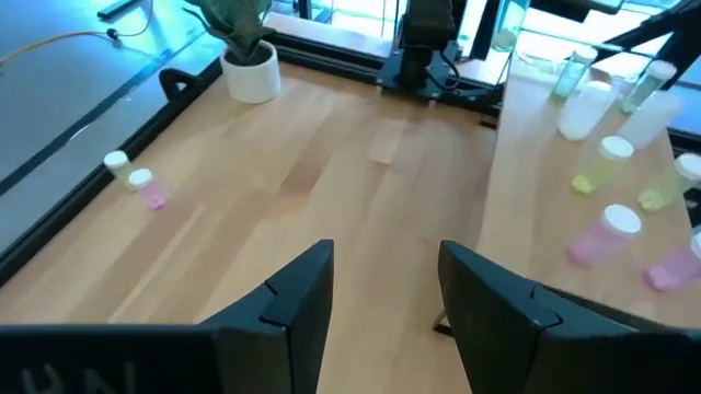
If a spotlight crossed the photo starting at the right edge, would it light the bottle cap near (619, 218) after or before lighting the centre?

before

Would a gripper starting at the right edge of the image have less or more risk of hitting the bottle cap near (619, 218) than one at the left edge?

more

